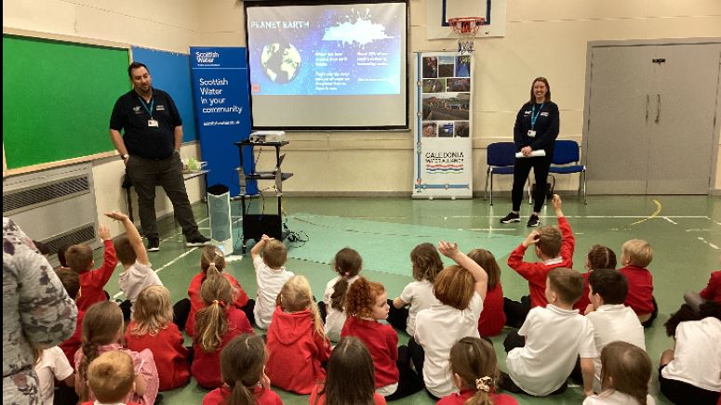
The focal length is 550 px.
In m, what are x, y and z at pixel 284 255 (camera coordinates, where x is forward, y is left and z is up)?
(3.38, 0.47, -0.33)

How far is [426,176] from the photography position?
25.4 feet

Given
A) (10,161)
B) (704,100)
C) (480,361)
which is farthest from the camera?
(704,100)

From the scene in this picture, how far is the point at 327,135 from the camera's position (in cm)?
795

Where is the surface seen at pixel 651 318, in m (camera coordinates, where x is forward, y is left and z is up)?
(3.50, -1.85, -0.73)

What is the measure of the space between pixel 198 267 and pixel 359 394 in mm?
3291

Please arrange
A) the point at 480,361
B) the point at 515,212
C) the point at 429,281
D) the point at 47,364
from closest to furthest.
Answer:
the point at 480,361, the point at 47,364, the point at 429,281, the point at 515,212

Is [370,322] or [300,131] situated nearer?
[370,322]

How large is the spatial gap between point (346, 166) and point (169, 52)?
2815 millimetres

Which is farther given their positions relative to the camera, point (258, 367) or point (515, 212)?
point (515, 212)

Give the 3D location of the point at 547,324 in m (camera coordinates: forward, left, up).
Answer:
(2.49, -0.84, -0.55)

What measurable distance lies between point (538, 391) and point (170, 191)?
4.07 m

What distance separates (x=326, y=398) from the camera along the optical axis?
188 cm

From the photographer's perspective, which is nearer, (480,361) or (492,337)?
(480,361)

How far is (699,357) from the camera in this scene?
2.38m

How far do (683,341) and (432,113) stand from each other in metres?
5.50

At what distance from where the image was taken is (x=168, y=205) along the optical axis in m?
6.89

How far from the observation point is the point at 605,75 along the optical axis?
7461mm

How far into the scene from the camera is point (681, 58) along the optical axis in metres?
7.30

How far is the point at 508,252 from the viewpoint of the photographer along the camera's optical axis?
5086mm

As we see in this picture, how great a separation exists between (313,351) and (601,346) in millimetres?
1370

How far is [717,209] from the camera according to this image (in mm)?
6734

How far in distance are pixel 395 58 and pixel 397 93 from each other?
18.9 inches
